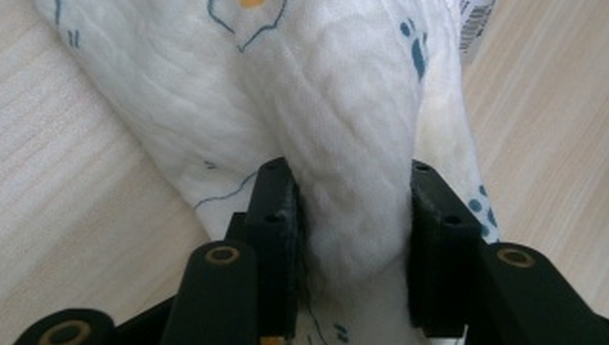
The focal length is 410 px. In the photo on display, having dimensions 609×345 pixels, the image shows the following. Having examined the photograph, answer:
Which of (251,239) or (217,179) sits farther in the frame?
(217,179)

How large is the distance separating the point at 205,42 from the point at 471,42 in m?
0.130

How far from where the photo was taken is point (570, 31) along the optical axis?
0.200 meters

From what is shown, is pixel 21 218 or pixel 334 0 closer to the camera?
pixel 334 0

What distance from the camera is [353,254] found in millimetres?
83

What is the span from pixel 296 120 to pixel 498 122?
130 millimetres

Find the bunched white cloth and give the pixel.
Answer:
(323, 78)

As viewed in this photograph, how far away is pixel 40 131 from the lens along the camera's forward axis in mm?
122

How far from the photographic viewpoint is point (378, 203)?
8.1 centimetres

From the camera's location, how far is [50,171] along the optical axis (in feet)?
0.399

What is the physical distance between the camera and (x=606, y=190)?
19.7 centimetres

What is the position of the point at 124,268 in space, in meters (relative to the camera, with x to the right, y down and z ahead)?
(-0.055, 0.029, 0.126)

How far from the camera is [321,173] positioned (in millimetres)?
83

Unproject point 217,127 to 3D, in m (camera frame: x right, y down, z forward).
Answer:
(-0.021, -0.011, 0.098)

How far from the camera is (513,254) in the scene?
0.241ft

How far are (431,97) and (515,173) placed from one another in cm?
8.9

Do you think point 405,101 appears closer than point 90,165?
Yes

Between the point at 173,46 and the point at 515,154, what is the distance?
0.499 feet
